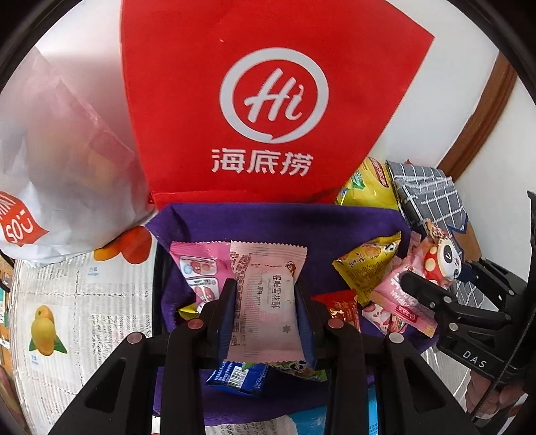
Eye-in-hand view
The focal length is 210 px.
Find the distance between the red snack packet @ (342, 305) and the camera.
188 millimeters
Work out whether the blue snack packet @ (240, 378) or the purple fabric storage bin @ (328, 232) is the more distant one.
the purple fabric storage bin
